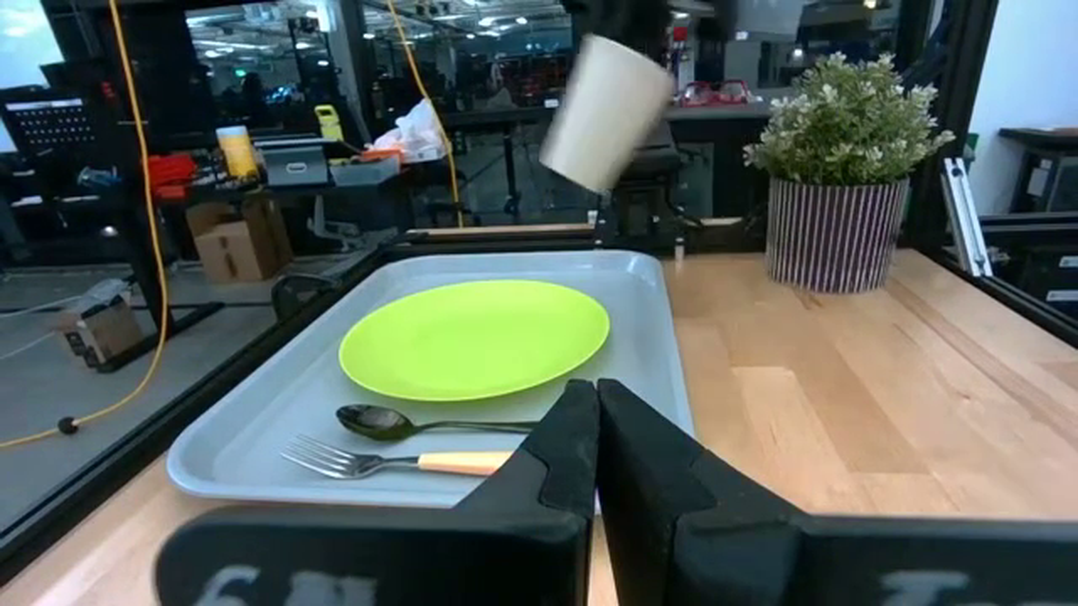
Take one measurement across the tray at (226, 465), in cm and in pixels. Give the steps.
Physical span ≈ 38.6 cm
Edges: (184, 431), (674, 333)
Apparent span = √((674 - 184)² + (431 - 333)²) = 500 px
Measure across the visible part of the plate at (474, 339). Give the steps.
Physical span ≈ 24.3 cm
Edges: (339, 359), (609, 321)
Apparent span = √((609 - 339)² + (359 - 321)²) = 273 px
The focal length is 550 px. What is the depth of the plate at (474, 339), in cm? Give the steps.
Depth = focal length × physical span / apparent span = 550 × 24.3 / 273 = 49.0 cm
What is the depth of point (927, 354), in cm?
45.9
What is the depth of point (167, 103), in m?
3.08
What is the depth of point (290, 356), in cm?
48.8
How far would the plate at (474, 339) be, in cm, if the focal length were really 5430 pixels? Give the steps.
Depth = focal length × physical span / apparent span = 5430 × 24.3 / 273 = 483.3 cm
